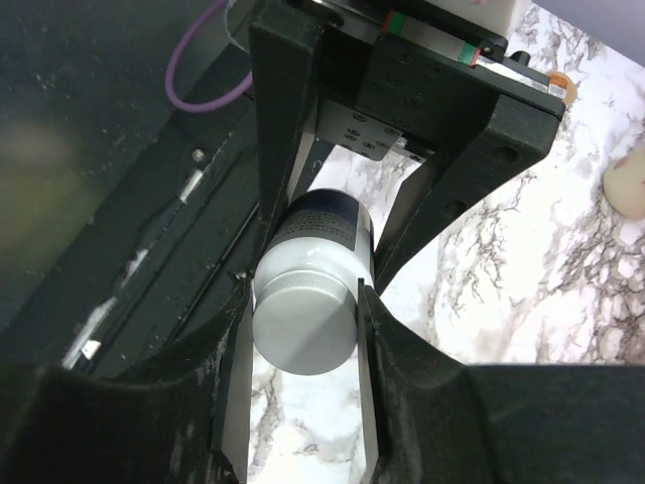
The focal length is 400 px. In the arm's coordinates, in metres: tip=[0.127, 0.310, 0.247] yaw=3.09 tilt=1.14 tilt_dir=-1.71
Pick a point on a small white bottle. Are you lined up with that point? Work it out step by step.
Small white bottle: at (316, 257)
Where the gripper would land, going straight down: (309, 296)
Offset right in the image ≈ 0.002 m
Offset up in the image ≈ 0.014 m
Image right, in the arm's axes = (cos(yaw), sin(yaw)) = (cos(3.09), sin(3.09)) = (-0.999, 0.052)
Image up, in the arm's axes = (-sin(yaw), cos(yaw)) = (-0.052, -0.999)
Move = offset right * image right + offset up * image up = 0.002 * (-0.999, 0.052) + 0.014 * (-0.052, -0.999) = (-0.003, -0.014) m
New position = tip + move = (0.127, 0.310) + (-0.003, -0.014) = (0.124, 0.296) m
Distance to move = sqrt((-0.003)^2 + (-0.014)^2) = 0.014 m
Lined up (within 0.02 m)? 0.014 < 0.02, so yes
